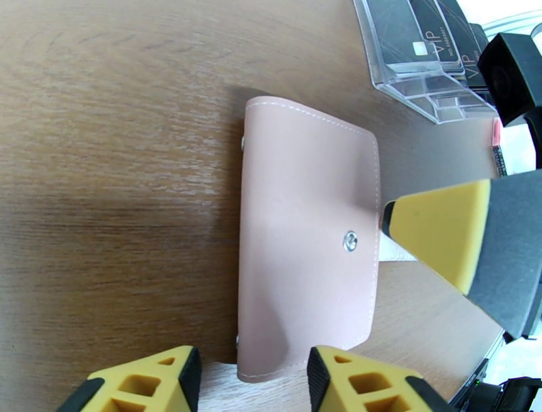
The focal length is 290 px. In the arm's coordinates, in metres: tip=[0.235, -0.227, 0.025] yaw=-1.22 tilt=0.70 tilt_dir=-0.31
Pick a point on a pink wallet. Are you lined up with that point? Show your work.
Pink wallet: pixel (305, 237)
Going straight down, the gripper lands at: (263, 350)
Gap right in the picture ~ 0.016 m
Gap up in the picture ~ 0.041 m
Picture right, in the arm's axes = (cos(yaw), sin(yaw)) = (cos(-1.22), sin(-1.22)) = (0.344, -0.939)
Picture up, in the arm's axes = (-sin(yaw), cos(yaw)) = (0.939, 0.344)
Move = gap right * picture right + gap up * picture up = 0.016 * (0.344, -0.939) + 0.041 * (0.939, 0.344) = (0.044, -0.001) m
Goal = tip + move = (0.235, -0.227) + (0.044, -0.001) = (0.279, -0.228) m
Length of the move = sqrt(0.044**2 + (-0.001)**2) = 0.044 m
Lined up (within 0.02 m)? 0.044 >= 0.02, so no
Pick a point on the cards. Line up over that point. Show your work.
Cards: pixel (433, 34)
Going straight down, the gripper lands at: (263, 350)
Gap right in the picture ~ 0.110 m
Gap up in the picture ~ 0.165 m
Picture right, in the arm's axes = (cos(yaw), sin(yaw)) = (cos(-1.22), sin(-1.22)) = (0.344, -0.939)
Picture up, in the arm's axes = (-sin(yaw), cos(yaw)) = (0.939, 0.344)
Move = gap right * picture right + gap up * picture up = 0.110 * (0.344, -0.939) + 0.165 * (0.939, 0.344) = (0.193, -0.047) m
Goal = tip + move = (0.235, -0.227) + (0.193, -0.047) = (0.428, -0.274) m
Length of the move = sqrt(0.193**2 + (-0.047)**2) = 0.199 m
Lined up before the move (within 0.02 m)? 0.199 >= 0.02, so no
